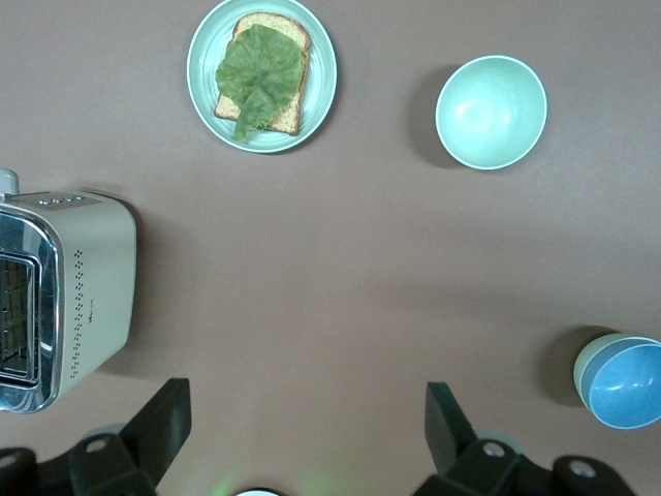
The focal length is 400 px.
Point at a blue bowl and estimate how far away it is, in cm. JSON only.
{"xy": [628, 384], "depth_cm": 59.0}
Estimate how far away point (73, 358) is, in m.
0.49
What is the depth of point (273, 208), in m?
0.59
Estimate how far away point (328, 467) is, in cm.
67.7
